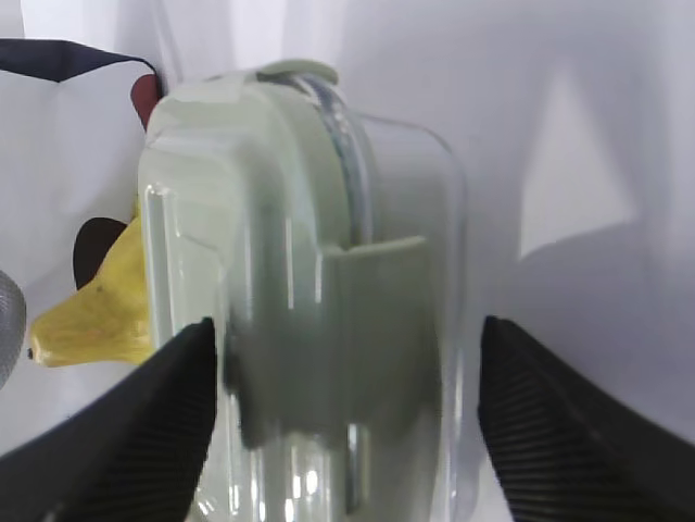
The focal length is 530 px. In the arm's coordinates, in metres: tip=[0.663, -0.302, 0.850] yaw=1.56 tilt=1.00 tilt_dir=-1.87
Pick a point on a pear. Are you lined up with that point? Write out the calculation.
Pear: pixel (97, 311)
Spot straight below the gripper: (344, 353)
Error right in the image ≈ -0.135 m
Error up in the image ≈ -0.020 m (as if seen from straight overhead; perspective puts the point's pixel above the landing spot)
Image right, in the arm's axes = (cos(yaw), sin(yaw)) = (cos(1.56), sin(1.56)) = (0.011, 1.000)
Image up, in the arm's axes = (-sin(yaw), cos(yaw)) = (-1.000, 0.011)
Move = error right × image right + error up × image up = -0.135 × (0.011, 1.000) + (-0.020) × (-1.000, 0.011) = (0.019, -0.135) m
Goal = tip + move = (0.663, -0.302) + (0.019, -0.135) = (0.682, -0.437) m
Distance to move = √(0.019² + (-0.135)²) = 0.136 m
Lined up (within 0.02 m)? 0.136 ≥ 0.02, so no
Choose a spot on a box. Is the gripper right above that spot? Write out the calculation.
Box: pixel (325, 327)
Spot straight below the gripper: (344, 353)
Error right in the image ≈ 0.016 m (as if seen from straight overhead; perspective puts the point's pixel left of the landing spot)
Error up in the image ≈ 0.014 m
Image right, in the arm's axes = (cos(yaw), sin(yaw)) = (cos(1.56), sin(1.56)) = (0.011, 1.000)
Image up, in the arm's axes = (-sin(yaw), cos(yaw)) = (-1.000, 0.011)
Move = error right × image right + error up × image up = 0.016 × (0.011, 1.000) + 0.014 × (-1.000, 0.011) = (-0.014, 0.016) m
Goal = tip + move = (0.663, -0.302) + (-0.014, 0.016) = (0.649, -0.286) m
Distance to move = √((-0.014)² + 0.016²) = 0.021 m
Lined up (within 0.02 m)? 0.021 ≥ 0.02, so no
